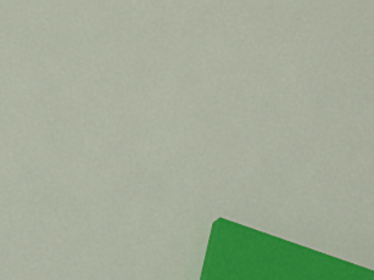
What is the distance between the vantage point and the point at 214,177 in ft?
0.567

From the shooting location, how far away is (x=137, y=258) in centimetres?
15.2

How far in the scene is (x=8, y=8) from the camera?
176 millimetres

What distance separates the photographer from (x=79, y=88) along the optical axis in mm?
171

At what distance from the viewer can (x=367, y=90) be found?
0.704ft
